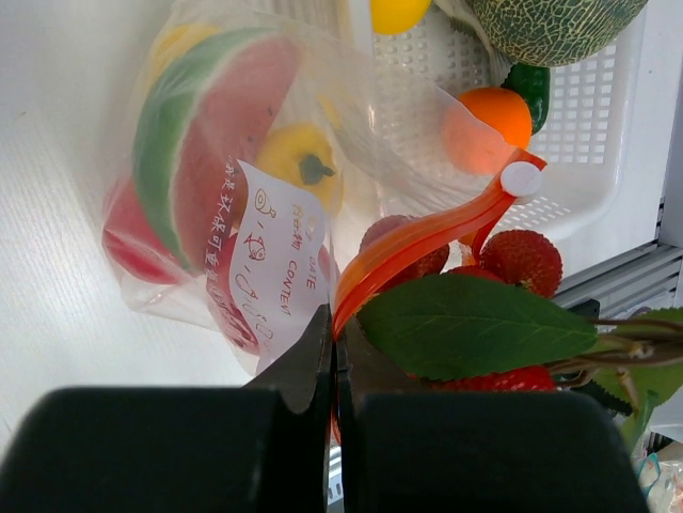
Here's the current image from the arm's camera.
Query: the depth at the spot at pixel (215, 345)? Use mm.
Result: 373 mm
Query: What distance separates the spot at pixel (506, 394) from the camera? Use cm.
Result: 3.4 cm
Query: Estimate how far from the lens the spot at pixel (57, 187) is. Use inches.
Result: 11.3 in
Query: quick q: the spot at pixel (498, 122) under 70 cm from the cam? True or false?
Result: true
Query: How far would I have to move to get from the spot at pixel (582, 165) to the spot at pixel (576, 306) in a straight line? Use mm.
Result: 258 mm
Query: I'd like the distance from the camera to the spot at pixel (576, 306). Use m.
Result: 0.577 m
